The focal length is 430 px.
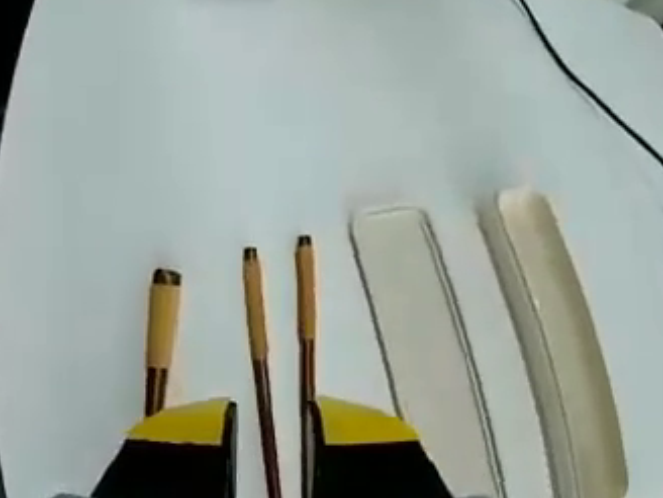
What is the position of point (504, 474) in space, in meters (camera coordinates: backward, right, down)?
(-0.222, 0.111, 0.138)

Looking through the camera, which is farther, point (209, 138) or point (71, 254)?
point (209, 138)

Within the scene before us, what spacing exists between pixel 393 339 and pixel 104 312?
0.16m

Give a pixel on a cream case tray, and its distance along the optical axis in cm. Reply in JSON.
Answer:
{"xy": [419, 345], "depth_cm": 24.3}

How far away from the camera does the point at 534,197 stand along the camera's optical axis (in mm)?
291

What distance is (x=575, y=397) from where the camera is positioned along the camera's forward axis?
24.0cm

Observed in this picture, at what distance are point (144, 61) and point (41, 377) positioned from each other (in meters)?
0.24

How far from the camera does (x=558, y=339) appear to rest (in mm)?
256

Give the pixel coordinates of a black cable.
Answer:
[643,146]

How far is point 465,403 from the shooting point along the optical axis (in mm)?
235

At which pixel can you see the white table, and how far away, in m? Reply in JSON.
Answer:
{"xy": [201, 122], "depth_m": 0.270}

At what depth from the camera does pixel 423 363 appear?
23.9 centimetres

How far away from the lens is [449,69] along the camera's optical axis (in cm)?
35.7

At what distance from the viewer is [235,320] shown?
224 millimetres

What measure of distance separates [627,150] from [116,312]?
20.01 inches

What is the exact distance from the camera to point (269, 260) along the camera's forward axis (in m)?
0.24

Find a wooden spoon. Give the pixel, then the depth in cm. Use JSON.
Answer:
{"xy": [162, 337], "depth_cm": 20.4}

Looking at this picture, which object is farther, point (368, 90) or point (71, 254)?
point (368, 90)

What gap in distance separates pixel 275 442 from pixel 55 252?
163 millimetres

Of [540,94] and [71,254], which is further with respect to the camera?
[540,94]

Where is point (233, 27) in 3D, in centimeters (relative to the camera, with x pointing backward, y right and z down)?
(-31.9, -7.8, -18.6)
